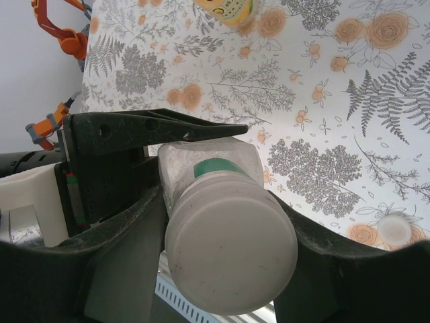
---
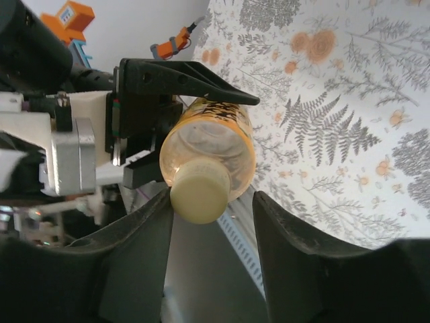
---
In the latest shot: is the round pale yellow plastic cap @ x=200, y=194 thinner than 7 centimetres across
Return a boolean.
true

